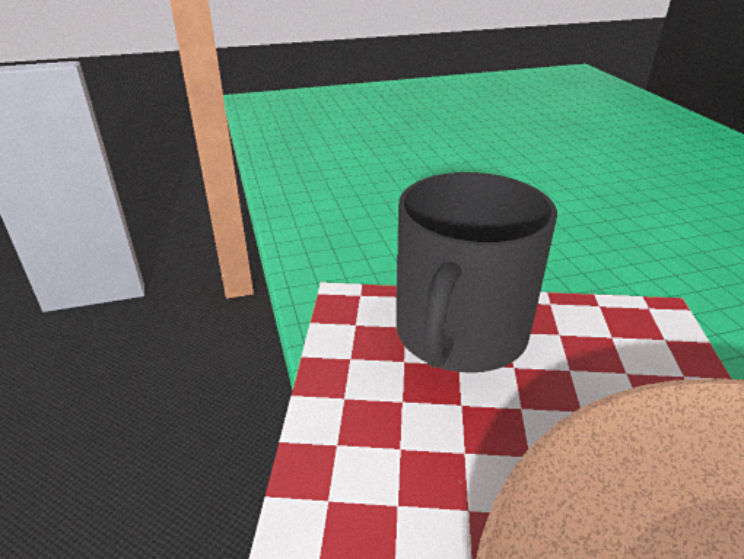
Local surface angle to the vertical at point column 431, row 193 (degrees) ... 0
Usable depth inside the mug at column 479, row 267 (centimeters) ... 8.1
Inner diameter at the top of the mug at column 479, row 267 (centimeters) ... 7.7
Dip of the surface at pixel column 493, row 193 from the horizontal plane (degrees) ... 90
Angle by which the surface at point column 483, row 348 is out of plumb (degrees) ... 1
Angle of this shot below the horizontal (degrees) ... 35
